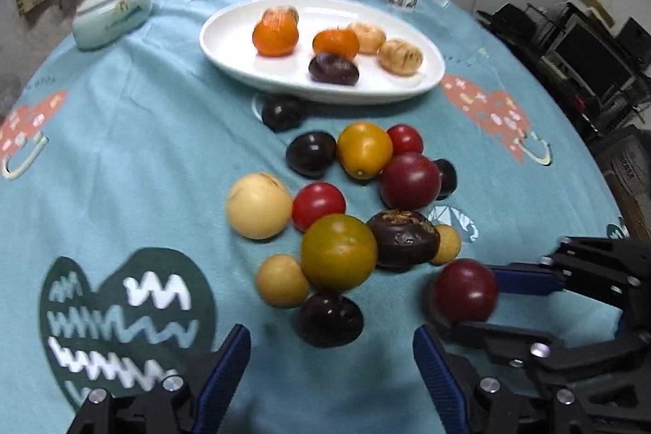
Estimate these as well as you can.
1. Is the dark purple fruit at 329,320 wider than 2cm in width? Write 1 for yes and 0 for no.
1
2. To bring the white plate at 224,38 to the dark purple fruit at 329,320, is the motion to the right or to the left in the image?
right
3. Ignoring horizontal offset, is the white plate at 224,38 down or up from the dark purple fruit at 329,320 in the frame?
up
4. How does the dark purple fruit at 329,320 compare with the white plate at 224,38 in distance from the camera? Answer farther or closer.
closer
